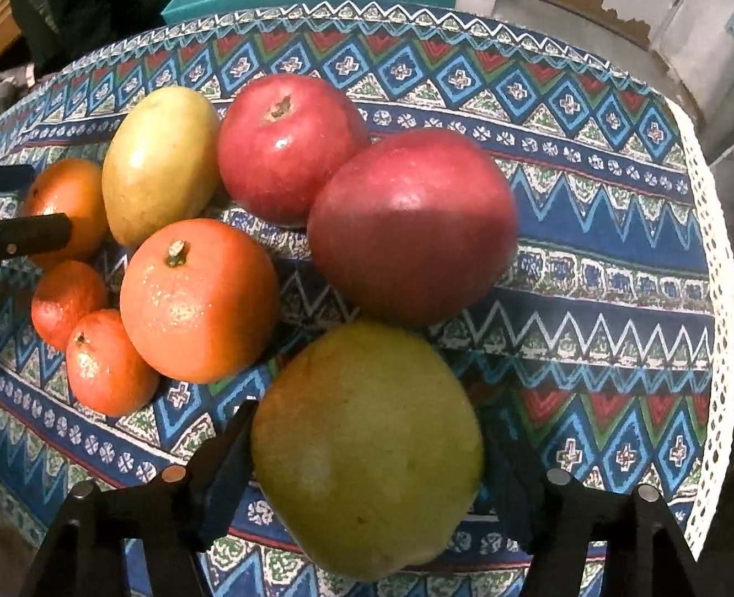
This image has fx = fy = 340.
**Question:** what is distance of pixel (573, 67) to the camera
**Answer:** 16.1 cm

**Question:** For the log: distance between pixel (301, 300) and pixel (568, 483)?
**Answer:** 12.5 cm

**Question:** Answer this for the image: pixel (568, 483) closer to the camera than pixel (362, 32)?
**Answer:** Yes

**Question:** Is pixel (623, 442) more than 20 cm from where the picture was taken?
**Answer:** No

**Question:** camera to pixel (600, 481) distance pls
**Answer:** 11.3 cm

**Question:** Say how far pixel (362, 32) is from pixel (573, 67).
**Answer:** 14.5 cm

